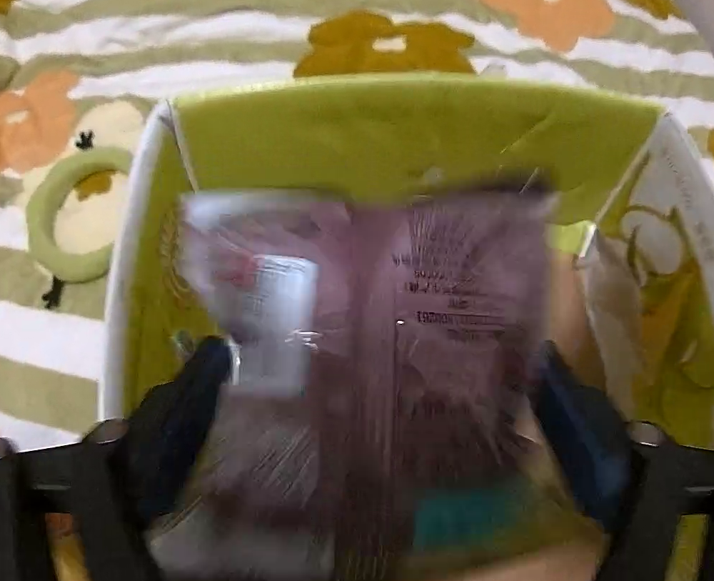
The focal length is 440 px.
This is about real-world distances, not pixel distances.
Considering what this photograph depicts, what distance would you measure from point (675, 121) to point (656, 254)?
0.076 meters

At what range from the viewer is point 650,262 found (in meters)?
0.214

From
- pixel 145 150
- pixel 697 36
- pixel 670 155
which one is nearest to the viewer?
pixel 145 150

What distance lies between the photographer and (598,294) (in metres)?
0.263

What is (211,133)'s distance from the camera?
177 mm

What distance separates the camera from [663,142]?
0.187m

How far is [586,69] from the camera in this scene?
0.624m

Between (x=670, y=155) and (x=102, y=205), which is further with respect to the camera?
(x=102, y=205)

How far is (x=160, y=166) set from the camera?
0.528ft

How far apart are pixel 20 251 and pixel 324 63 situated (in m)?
0.513

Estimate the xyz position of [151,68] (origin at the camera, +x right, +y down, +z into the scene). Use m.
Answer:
(-0.323, -0.329, 0.560)

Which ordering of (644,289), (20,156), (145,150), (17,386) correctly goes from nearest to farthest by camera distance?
(145,150) < (644,289) < (17,386) < (20,156)

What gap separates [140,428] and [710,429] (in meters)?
0.242

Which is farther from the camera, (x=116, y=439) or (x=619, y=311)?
(x=619, y=311)

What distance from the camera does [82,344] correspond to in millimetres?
449

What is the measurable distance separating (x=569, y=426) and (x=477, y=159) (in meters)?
0.167

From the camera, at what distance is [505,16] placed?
63.6 cm

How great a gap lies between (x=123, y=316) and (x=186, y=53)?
1.950ft

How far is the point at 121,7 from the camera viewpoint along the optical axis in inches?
22.44

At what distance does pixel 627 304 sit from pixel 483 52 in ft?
1.789

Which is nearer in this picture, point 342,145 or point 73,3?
point 342,145

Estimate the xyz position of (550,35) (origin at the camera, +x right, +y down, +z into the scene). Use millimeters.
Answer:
(349, -450, 638)

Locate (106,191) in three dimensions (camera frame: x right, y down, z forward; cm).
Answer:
(-33.4, -12.1, 50.5)
